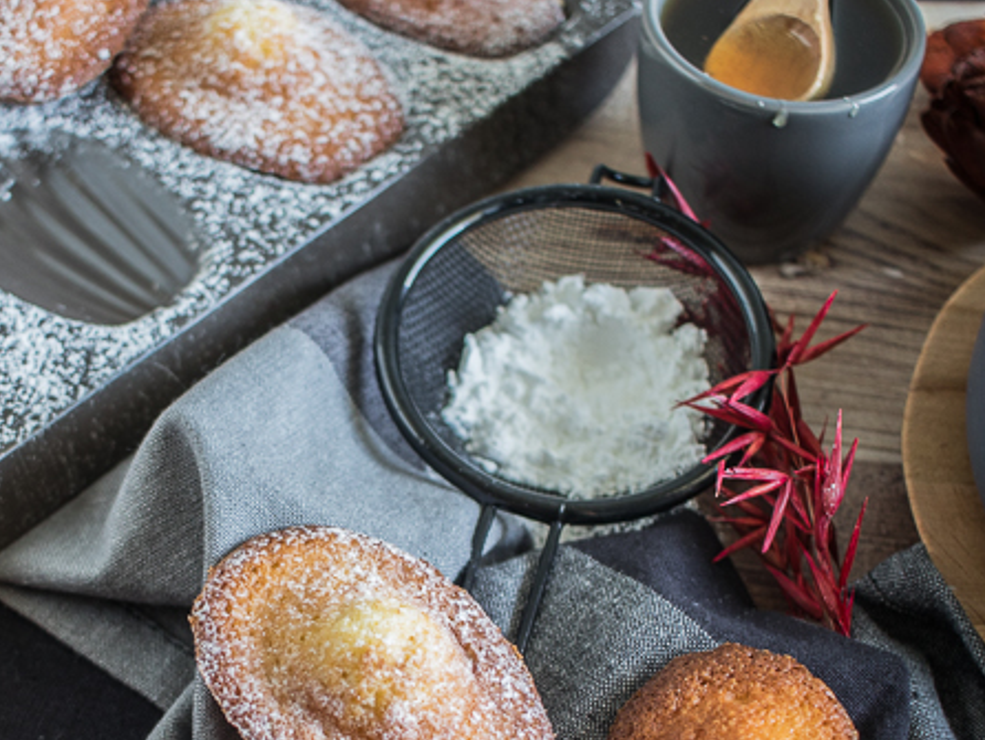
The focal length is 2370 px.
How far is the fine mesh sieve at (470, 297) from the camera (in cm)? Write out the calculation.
Endpoints: (439, 474), (711, 232)
Actual size: about 7.9 cm
Apparent size = sqrt((711 - 439)^2 + (474 - 232)^2) = 364 px
Distance from the camera = focal length * actual size / apparent size = 2370 * 7.9 / 364 = 51.4 cm
